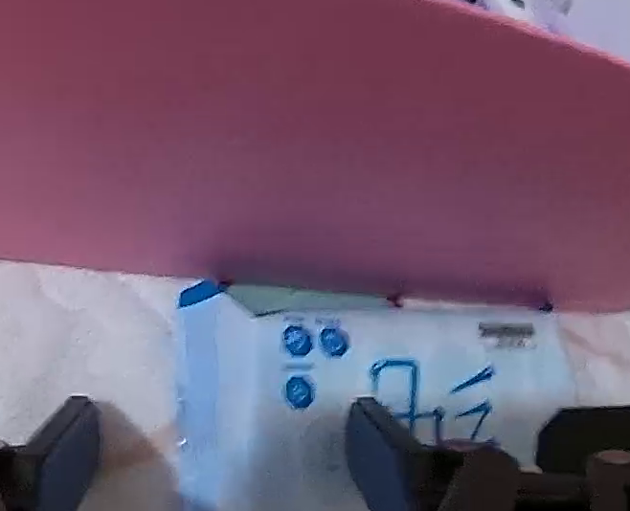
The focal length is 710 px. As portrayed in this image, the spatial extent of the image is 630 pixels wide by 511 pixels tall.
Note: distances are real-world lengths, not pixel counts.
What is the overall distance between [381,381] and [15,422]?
0.090 metres

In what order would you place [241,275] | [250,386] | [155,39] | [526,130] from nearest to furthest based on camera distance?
[155,39] → [526,130] → [250,386] → [241,275]

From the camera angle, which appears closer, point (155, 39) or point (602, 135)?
point (155, 39)

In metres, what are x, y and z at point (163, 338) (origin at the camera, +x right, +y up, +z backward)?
(-0.038, -0.021, -0.177)

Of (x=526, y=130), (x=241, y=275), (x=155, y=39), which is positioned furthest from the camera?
(x=241, y=275)

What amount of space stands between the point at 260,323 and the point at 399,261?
44mm

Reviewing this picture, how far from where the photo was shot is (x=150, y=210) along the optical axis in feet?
0.511

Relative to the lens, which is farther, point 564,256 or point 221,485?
point 564,256

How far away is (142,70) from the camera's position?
0.114 metres

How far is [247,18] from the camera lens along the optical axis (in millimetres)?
106

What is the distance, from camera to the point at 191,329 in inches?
6.89

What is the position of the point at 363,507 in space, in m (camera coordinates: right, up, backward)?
(0.013, -0.060, -0.164)

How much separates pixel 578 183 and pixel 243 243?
0.269 feet

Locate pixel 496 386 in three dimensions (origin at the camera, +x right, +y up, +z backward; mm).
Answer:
(52, -36, -197)

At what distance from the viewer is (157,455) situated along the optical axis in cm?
16.2

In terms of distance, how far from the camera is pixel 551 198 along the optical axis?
16.7 cm

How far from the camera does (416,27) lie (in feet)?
0.367

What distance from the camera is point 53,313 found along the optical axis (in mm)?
169

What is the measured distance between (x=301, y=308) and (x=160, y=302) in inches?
1.52

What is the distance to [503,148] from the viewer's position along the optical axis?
0.145 metres

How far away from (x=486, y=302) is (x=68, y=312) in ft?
0.424

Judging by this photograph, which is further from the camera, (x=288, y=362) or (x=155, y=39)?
(x=288, y=362)

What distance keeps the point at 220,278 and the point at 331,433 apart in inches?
2.02
